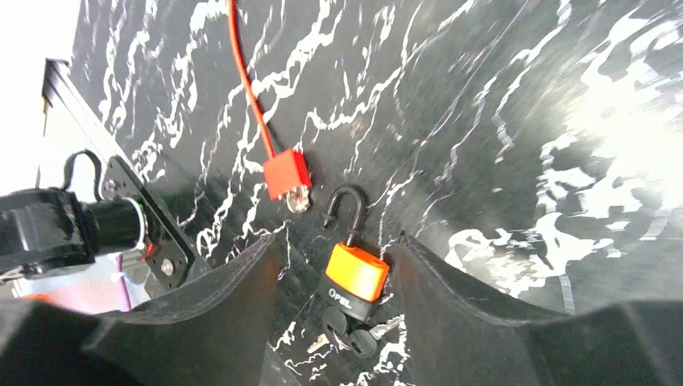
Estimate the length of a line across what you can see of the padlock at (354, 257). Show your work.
Real size ≈ 8.9 cm
Edges: (351, 316), (359, 192)
Size in the image = √((359 − 351)² + (316 − 192)²) = 124 px
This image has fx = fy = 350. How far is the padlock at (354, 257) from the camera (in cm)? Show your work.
Depth = focal length × real size / size in the image = 350 × 8.9 / 124 = 25.1 cm
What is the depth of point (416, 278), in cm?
11.2
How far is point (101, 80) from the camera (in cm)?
45.9
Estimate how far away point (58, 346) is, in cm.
3.8
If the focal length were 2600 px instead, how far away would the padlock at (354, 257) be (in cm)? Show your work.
Depth = focal length × real size / size in the image = 2600 × 8.9 / 124 = 186.6 cm
